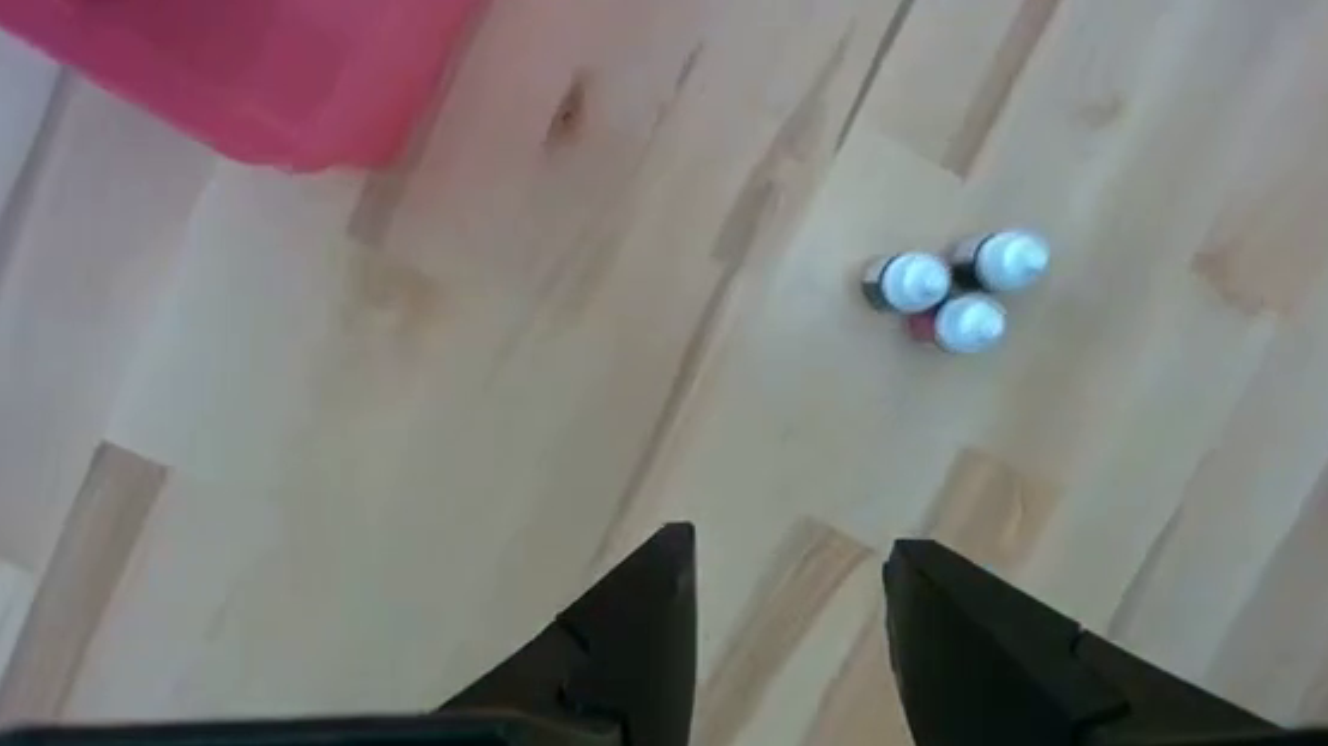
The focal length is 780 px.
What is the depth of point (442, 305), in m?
0.257
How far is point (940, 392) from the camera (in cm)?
27.5
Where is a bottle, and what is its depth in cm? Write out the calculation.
Position in the image: (907, 279)
Opposite edges: (906, 253), (906, 313)
Span in pixels = 313 - 253 = 60 px
True span ≈ 1.8 cm
Distance = focal length · true span / span in pixels = 780 · 1.8 / 60 = 23.4 cm
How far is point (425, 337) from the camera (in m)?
0.258
